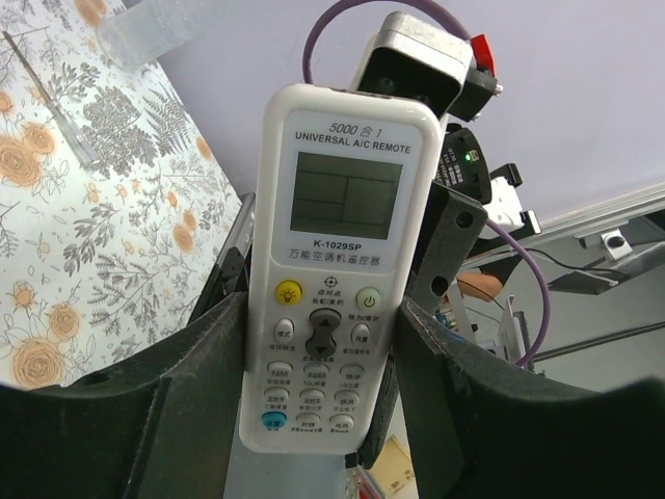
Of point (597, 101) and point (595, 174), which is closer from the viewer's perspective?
point (597, 101)

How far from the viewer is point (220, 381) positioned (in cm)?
10.6

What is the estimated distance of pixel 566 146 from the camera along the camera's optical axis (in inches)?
29.46

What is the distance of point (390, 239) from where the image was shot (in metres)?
0.12

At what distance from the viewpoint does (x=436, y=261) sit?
18.6 centimetres

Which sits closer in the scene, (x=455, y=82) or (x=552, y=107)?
(x=455, y=82)

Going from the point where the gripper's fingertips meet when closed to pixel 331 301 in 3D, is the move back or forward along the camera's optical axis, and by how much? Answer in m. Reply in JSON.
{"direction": "back", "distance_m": 0.022}

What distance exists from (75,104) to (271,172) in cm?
42.7

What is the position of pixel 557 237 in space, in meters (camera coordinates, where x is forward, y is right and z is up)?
(0.822, 0.474, 0.032)

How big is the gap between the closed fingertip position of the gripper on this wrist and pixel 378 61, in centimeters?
10.6

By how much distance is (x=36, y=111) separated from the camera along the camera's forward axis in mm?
377

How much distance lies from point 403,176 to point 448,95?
3.35 inches

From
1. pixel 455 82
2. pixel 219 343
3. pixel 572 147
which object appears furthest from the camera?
pixel 572 147

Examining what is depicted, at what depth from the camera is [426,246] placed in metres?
0.19

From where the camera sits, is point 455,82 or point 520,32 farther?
point 520,32

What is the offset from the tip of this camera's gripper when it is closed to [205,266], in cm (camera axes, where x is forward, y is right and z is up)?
(41.9, -16.5, -0.1)

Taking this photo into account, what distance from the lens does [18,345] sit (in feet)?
0.95

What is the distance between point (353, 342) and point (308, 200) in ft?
0.16

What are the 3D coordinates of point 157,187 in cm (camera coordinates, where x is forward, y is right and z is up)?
(52.1, -21.4, 8.4)

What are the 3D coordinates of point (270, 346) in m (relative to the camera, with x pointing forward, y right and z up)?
(0.132, -0.017, -0.030)

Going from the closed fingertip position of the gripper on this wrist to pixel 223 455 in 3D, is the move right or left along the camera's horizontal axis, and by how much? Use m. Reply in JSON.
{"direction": "left", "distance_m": 0.026}

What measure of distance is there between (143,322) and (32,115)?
0.721 feet

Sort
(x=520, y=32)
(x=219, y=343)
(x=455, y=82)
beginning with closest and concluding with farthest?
(x=219, y=343), (x=455, y=82), (x=520, y=32)

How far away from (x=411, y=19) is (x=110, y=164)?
39.4cm

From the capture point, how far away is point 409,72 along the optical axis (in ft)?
0.57

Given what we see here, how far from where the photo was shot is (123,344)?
382 mm

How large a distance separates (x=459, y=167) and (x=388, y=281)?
0.16 meters
